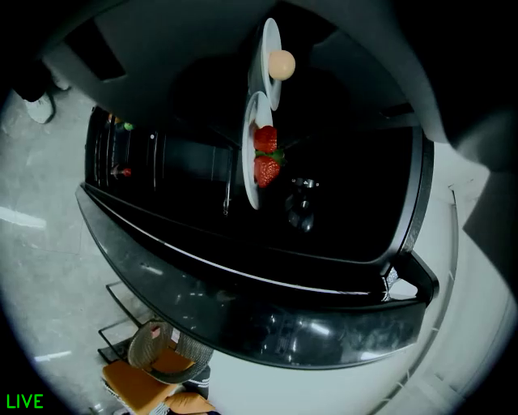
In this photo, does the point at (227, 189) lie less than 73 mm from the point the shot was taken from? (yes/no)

no

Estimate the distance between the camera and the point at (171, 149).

approx. 440 mm

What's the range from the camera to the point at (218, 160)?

approx. 402 mm

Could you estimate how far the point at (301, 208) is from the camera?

approx. 123 mm

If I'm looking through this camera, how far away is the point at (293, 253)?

approx. 83 mm

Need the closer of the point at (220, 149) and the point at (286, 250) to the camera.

the point at (286, 250)

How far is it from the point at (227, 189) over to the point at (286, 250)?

approx. 83 mm

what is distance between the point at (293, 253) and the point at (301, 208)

approx. 54 mm

